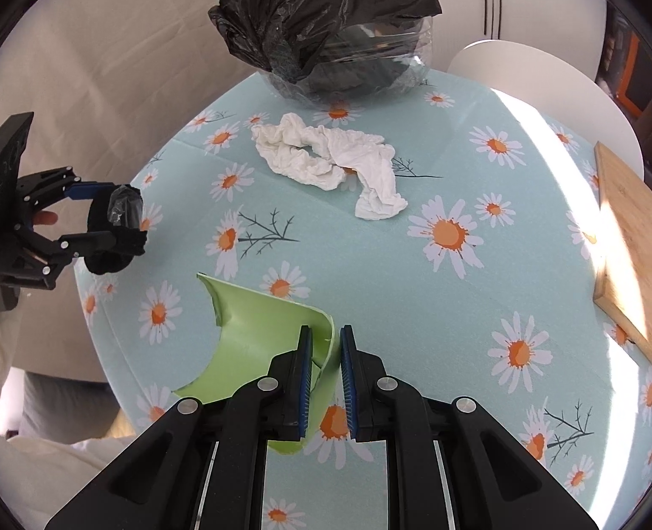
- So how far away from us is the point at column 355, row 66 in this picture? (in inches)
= 8.1
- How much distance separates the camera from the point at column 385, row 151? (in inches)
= 8.4
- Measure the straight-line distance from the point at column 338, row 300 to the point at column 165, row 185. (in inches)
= 11.1
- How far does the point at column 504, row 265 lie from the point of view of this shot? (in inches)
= 6.4
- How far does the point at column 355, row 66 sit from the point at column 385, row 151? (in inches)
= 4.1
